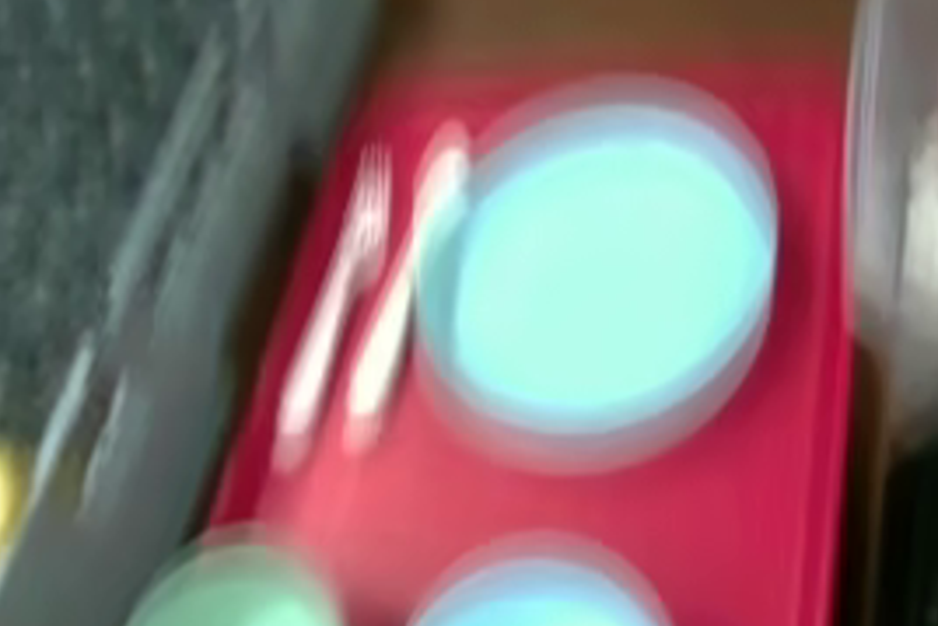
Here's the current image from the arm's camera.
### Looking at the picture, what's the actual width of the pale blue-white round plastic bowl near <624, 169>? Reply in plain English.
The physical width of the pale blue-white round plastic bowl near <624, 169> comes out to 184 mm.

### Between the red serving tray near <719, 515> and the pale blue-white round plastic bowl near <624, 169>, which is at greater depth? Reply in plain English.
Out of the red serving tray near <719, 515> and the pale blue-white round plastic bowl near <624, 169>, the one further from the camera is the pale blue-white round plastic bowl.

